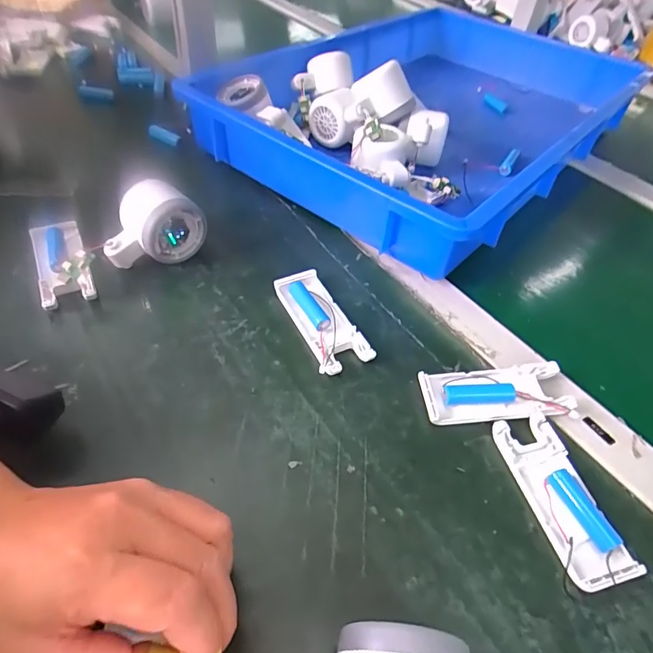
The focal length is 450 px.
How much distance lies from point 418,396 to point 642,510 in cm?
15.6

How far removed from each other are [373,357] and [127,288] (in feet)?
0.71

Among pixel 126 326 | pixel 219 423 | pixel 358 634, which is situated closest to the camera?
pixel 358 634

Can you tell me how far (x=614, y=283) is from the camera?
744mm

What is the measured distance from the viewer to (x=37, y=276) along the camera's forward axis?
37.7 centimetres

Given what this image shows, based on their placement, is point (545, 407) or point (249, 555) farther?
point (545, 407)

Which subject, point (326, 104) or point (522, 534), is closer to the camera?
point (522, 534)

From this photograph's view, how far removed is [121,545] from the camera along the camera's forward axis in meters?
0.18

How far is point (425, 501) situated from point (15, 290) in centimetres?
35.7

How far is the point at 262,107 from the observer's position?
0.49 m

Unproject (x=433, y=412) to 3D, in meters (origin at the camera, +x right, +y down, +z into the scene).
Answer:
(0.074, 0.060, 0.315)

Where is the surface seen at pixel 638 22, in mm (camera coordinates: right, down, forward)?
(610, -595, 890)

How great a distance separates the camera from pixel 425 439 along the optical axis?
0.31 meters

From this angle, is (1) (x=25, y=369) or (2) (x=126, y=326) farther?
(2) (x=126, y=326)

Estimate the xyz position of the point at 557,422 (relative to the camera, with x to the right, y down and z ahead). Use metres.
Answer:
(0.167, 0.069, 0.328)

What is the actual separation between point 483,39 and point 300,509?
0.78m

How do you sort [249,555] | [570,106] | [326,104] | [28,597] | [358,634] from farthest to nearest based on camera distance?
[570,106]
[326,104]
[249,555]
[358,634]
[28,597]

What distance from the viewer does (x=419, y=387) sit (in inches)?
13.25

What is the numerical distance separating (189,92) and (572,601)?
52.2 cm

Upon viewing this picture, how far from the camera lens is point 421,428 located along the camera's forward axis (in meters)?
0.32

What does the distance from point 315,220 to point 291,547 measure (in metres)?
0.30

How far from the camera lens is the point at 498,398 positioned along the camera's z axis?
1.061ft

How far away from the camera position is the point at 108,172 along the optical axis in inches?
22.34
